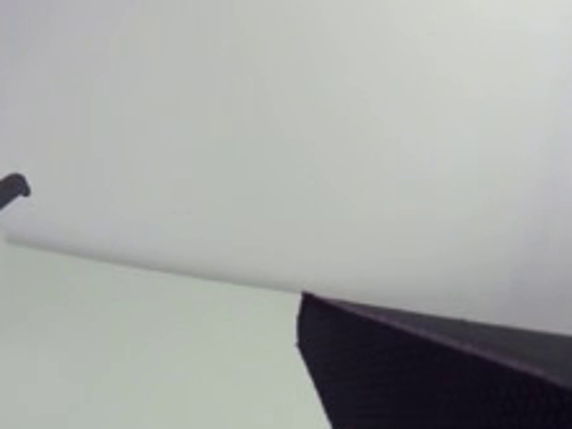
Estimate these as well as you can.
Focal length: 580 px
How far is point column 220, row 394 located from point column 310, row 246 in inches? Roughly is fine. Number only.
12
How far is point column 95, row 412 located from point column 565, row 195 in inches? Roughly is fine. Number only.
29
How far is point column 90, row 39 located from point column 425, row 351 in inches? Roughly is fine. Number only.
28
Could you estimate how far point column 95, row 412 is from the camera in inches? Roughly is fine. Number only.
18
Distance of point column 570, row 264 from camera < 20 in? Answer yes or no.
no
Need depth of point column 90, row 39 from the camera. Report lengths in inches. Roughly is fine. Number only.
27
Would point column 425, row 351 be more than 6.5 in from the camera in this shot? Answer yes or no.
no
